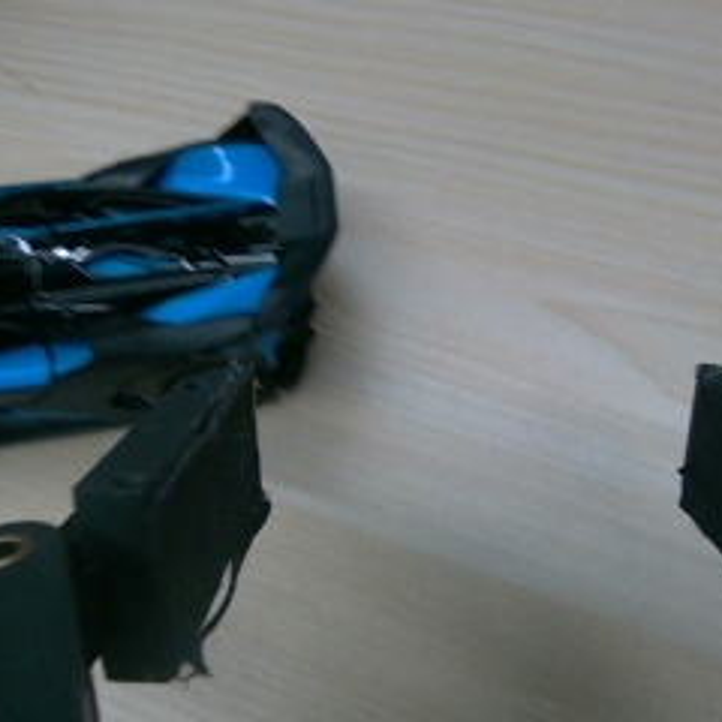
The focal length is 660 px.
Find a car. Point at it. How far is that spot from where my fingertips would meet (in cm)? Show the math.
Where the fingertips would meet: at (468, 410), depth ~ 11.2 cm
Car: at (52, 302), depth ~ 14.1 cm
Ahead = object depth - fingertip depth = 14.1 - 11.2 = 2.9 cm
Right of the fingertips ~ -8.7 cm
Down from the fingertips ~ -2.1 cm
Straight-line distance = sqrt(ahead**2 + right**2 + down**2) = sqrt(2.9**2 + (-8.7)**2 + (-2.1)**2) = 9.4 cm
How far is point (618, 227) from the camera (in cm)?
18.2
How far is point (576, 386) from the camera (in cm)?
15.8
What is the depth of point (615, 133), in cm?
20.0
